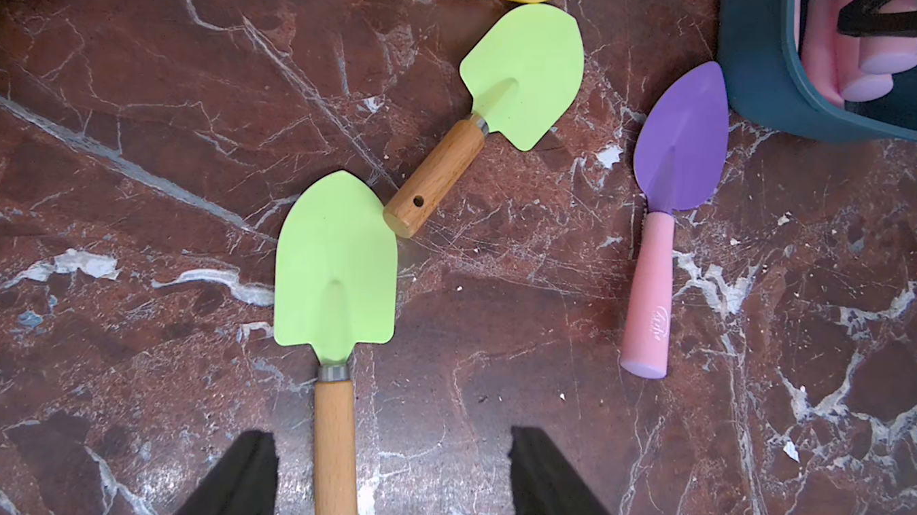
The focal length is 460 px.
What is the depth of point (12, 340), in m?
0.240
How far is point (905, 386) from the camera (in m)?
0.367
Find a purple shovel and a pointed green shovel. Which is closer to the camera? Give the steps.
Purple shovel: at (681, 149), depth ≈ 33.2 cm
Pointed green shovel: at (336, 254), depth ≈ 27.6 cm
Depths: 27.6 < 33.2
Closer to the camera: pointed green shovel
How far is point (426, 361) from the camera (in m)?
0.286
